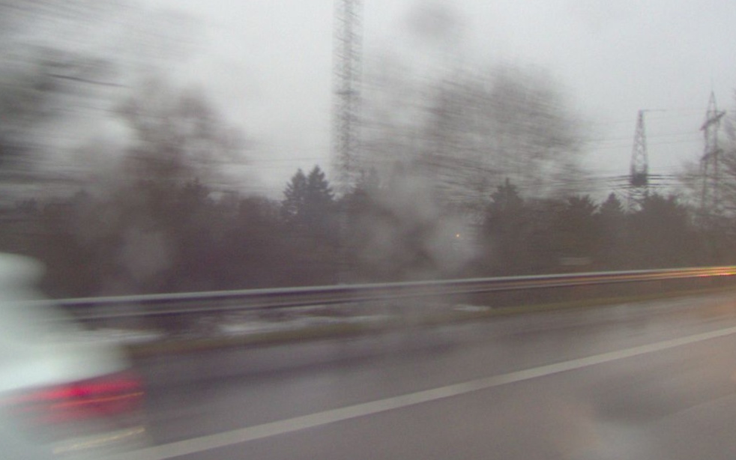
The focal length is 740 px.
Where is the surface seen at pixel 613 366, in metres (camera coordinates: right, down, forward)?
(2.83, 1.55, 9.16)

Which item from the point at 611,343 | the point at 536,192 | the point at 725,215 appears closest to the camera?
the point at 611,343

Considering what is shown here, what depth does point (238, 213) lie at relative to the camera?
630 inches

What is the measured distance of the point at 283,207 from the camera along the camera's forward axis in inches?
669

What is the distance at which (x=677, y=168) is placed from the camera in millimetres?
46887

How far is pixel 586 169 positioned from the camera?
2533cm

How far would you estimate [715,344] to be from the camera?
11.3m

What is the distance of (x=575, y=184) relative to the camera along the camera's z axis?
24486mm

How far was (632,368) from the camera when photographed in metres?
9.06

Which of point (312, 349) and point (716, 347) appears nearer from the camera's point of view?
point (312, 349)

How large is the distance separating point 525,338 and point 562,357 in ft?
5.69

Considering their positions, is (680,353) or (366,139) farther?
(366,139)

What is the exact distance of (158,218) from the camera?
15.0 meters

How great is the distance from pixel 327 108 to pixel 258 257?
5892mm

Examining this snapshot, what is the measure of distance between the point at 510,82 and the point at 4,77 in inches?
768

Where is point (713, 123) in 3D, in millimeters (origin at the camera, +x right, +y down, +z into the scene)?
(19951, -5943, 46665)

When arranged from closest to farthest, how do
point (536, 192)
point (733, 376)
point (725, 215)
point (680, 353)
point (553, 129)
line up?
point (733, 376)
point (680, 353)
point (553, 129)
point (536, 192)
point (725, 215)

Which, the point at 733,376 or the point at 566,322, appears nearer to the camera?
the point at 733,376

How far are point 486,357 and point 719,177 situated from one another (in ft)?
120

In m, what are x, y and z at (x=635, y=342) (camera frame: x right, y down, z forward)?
(3.81, 1.58, 11.38)

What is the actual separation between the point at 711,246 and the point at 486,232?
22.7 metres

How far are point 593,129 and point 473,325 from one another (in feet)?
51.8

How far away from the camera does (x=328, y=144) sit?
22.6m
